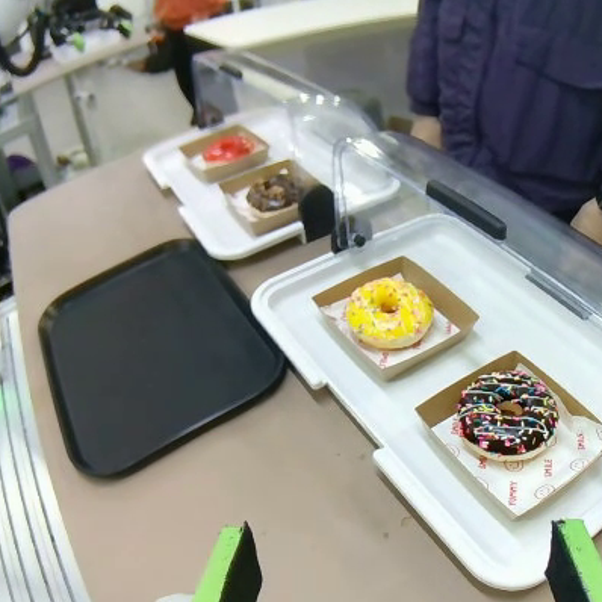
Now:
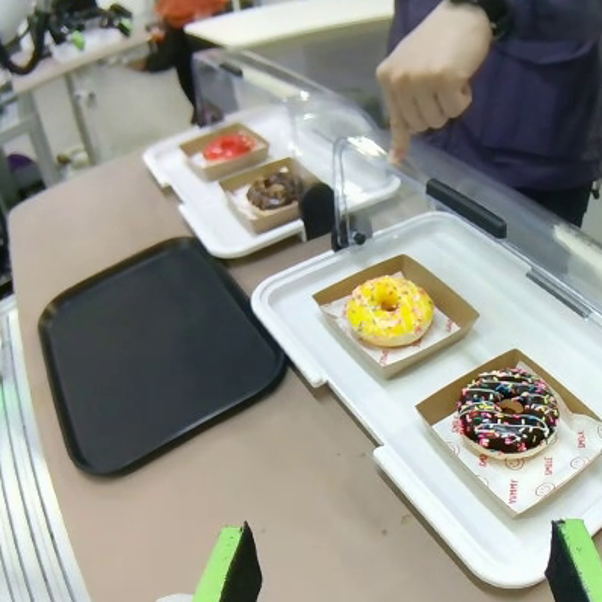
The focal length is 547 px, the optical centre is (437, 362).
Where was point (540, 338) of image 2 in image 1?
[540, 340]
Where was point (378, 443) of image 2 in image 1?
[378, 446]
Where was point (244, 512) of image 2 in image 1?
[244, 512]
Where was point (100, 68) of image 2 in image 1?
[100, 69]
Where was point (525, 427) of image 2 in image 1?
[524, 429]
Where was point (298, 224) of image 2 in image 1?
[298, 226]
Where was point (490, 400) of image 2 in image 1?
[490, 402]
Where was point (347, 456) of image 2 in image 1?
[346, 457]
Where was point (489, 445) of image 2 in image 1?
[488, 447]
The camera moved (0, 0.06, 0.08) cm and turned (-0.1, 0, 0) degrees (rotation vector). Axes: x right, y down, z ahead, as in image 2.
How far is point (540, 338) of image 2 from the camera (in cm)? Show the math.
In image 1: (540, 340)
Lens distortion: small
Without the rotation = (540, 340) rotated by (0.1, 0, 0) degrees = (540, 339)
Disparity in y = 339 − 338 = 1 px, too small to triangulate
Estimated depth ≈ 60.8 cm
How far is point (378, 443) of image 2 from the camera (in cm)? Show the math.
In image 1: (378, 446)
Lens distortion: small
Without the rotation = (378, 446) rotated by (0.1, 0, 0) degrees = (378, 445)
Disparity in y = 445 − 443 = 2 px, too small to triangulate
Estimated depth ≈ 50.8 cm
